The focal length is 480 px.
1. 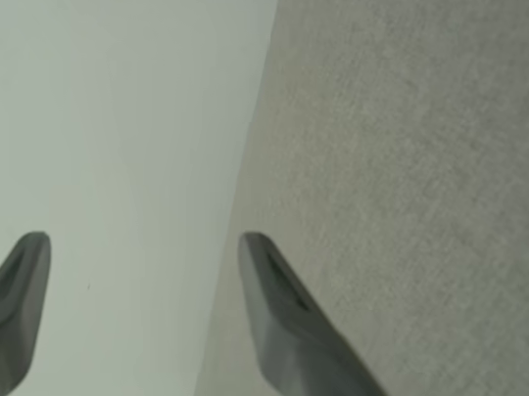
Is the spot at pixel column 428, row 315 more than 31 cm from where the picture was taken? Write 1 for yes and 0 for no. 0
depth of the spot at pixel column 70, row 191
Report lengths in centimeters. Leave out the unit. 65.8
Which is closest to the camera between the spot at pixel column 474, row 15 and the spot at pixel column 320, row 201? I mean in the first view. spot at pixel column 474, row 15
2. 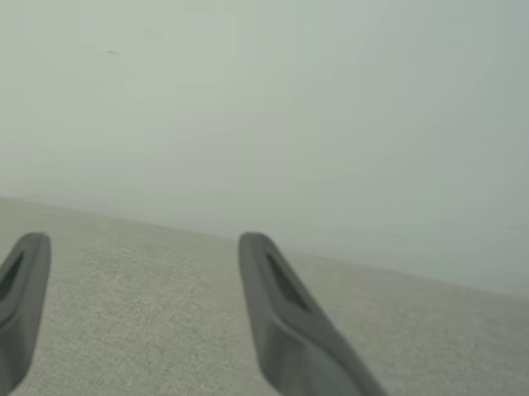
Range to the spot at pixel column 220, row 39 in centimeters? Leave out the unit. 59.5
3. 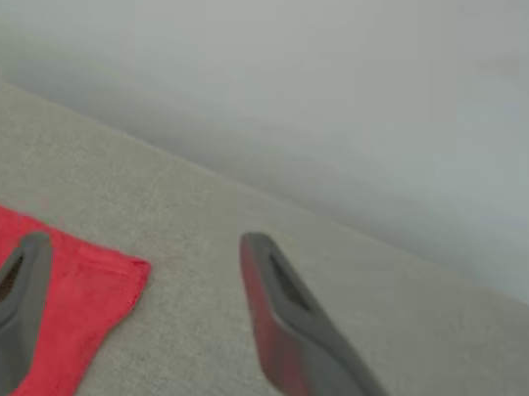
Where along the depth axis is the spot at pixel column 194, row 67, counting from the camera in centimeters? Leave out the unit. 48.7
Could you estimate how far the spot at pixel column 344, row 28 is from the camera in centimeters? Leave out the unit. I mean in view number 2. 55.2
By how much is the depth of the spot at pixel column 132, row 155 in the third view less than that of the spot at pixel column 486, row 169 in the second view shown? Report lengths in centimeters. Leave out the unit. 20.2
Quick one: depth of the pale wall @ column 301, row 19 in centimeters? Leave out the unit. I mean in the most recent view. 43.0
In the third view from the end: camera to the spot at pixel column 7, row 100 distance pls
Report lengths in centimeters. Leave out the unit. 56.4
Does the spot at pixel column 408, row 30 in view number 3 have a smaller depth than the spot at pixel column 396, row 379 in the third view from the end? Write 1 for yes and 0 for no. 0
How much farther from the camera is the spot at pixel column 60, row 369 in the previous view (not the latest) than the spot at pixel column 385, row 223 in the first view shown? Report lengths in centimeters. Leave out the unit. 5.5
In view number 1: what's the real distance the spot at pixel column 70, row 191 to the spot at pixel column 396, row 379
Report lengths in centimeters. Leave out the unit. 56.3
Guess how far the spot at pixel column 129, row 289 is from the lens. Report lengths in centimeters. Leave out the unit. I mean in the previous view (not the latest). 36.8
